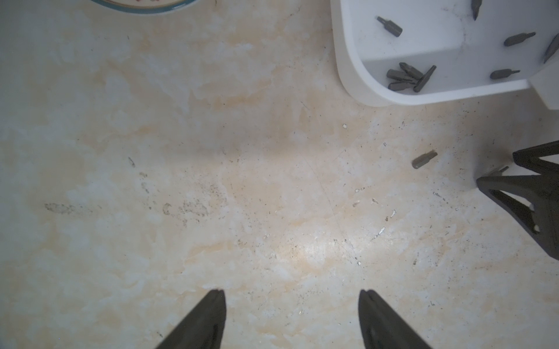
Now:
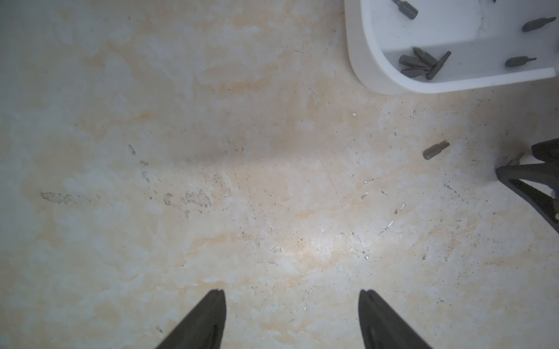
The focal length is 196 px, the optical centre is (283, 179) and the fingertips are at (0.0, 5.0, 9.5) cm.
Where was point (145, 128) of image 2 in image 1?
[144, 141]
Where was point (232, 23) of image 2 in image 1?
[226, 41]
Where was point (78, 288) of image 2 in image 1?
[80, 295]
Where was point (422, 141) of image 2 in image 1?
[410, 151]
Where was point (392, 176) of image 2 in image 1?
[382, 185]
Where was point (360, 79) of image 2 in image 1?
[349, 92]
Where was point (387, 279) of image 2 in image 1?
[379, 284]
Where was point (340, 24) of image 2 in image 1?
[329, 41]
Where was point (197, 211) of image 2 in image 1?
[195, 220]
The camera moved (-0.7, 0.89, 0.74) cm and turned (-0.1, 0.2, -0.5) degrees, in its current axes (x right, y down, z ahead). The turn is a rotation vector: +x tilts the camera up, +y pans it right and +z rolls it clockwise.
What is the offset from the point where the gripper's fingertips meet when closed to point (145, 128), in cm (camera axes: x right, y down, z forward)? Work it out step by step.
Match in image 1: (144, 141)
Lens distortion: small
Without the rotation = (144, 141) rotated by (0.1, -0.2, 0.5) degrees = (143, 139)
Disparity in y = 139 - 128 = 11 px
Pixels from centre = 139 - 179 = -40 px
Depth = (focal length × move down - pixels from centre × move ahead) / disparity = (196 × 0.89 - (-40) × 0.74) / 11 = (174.44 - (-29.6)) / 11 = 204.04 / 11 = 18.5 cm
Right of the camera ≈ -13.0 cm
Down from the camera ≈ -4.6 cm
Offset = (right, down, depth) - fingertips = (-13.0, -4.6, 18.5) - (0.0, 5.0, 9.5) = (-13.0, -9.6, 9.0) cm
Is that point where the fingertips would close? no
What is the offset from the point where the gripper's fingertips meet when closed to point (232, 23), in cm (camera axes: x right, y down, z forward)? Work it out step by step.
Match in image 1: (226, 41)
Lens distortion: small
Without the rotation = (226, 41) rotated by (0.1, -0.2, 0.5) degrees = (226, 40)
Disparity in y = 40 - 23 = 17 px
Pixels from centre = 40 - 179 = -139 px
Depth = (focal length × move down - pixels from centre × move ahead) / disparity = (196 × 0.89 - (-139) × 0.74) / 17 = (174.44 - (-102.86)) / 17 = 277.3 / 17 = 16.3 cm
Right of the camera ≈ -4.3 cm
Down from the camera ≈ -12.2 cm
Offset = (right, down, depth) - fingertips = (-4.3, -12.2, 16.3) - (0.0, 5.0, 9.5) = (-4.3, -17.2, 6.8) cm
Is that point where the fingertips would close? no
